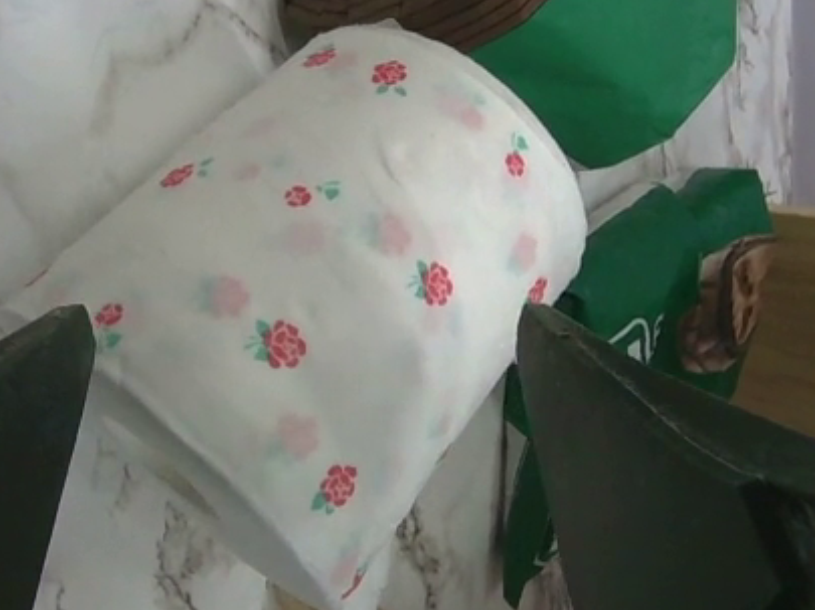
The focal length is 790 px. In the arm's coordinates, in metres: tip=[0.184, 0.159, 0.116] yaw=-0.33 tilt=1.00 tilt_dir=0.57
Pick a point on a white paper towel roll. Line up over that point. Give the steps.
White paper towel roll: pixel (306, 292)
Going straight down, the gripper lands at: (269, 310)
Error right in the picture ≈ 0.009 m
Error up in the picture ≈ 0.003 m
Picture right, in the arm's axes = (cos(yaw), sin(yaw)) = (cos(-0.33), sin(-0.33)) = (0.946, -0.324)
Picture up, in the arm's axes = (-sin(yaw), cos(yaw)) = (0.324, 0.946)
Move = error right × picture right + error up × picture up = 0.009 × (0.946, -0.324) + 0.003 × (0.324, 0.946) = (0.009, 0.000) m
New position = tip + move = (0.184, 0.159) + (0.009, 0.000) = (0.193, 0.159) m
Distance to move = √(0.009² + 0.000²) = 0.009 m
Lined up already (within 0.02 m)? 0.009 < 0.02, so yes
